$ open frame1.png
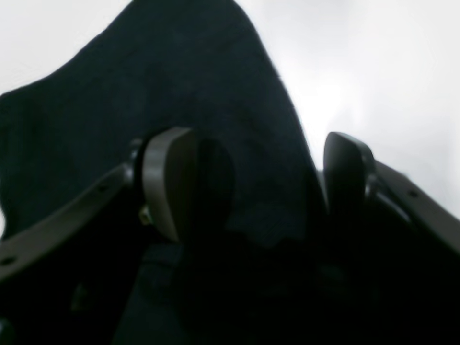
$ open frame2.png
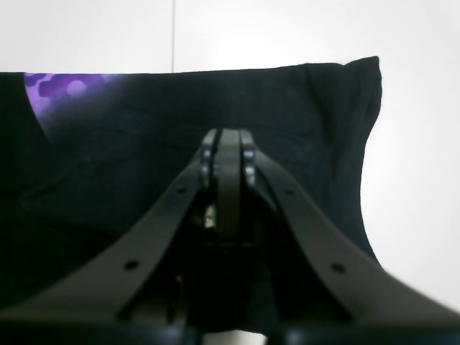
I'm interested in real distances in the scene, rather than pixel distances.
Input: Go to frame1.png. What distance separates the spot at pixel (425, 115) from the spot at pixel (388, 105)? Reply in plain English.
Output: From the spot at pixel (425, 115) to the spot at pixel (388, 105) it is 2.0 cm.
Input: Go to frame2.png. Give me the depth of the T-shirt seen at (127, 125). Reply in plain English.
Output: The camera sees the T-shirt seen at (127, 125) at a depth of 18.1 cm.
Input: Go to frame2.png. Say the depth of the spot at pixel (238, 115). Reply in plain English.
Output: The depth of the spot at pixel (238, 115) is 18.7 cm.
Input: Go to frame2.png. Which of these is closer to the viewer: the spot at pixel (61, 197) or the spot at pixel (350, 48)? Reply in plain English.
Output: Looking at the spot at pixel (61, 197) and the spot at pixel (350, 48), the camera sits closer to the spot at pixel (61, 197).
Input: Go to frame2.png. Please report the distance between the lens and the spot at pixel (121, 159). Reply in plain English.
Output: The spot at pixel (121, 159) lies at roughly 17.9 cm from the camera.
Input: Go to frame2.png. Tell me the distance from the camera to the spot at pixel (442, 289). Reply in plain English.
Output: From where the picture was taken, the spot at pixel (442, 289) is about 21.8 cm away.
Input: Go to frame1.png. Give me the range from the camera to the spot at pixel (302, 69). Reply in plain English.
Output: The spot at pixel (302, 69) is at a depth of 15.2 cm.
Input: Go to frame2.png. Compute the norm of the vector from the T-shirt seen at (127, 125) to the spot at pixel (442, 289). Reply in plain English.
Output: Going straight from the T-shirt seen at (127, 125) to the spot at pixel (442, 289) covers 28.5 cm.
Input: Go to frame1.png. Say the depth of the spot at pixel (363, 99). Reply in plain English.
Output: Seen from the camera, the spot at pixel (363, 99) lies at a depth of 14.4 cm.
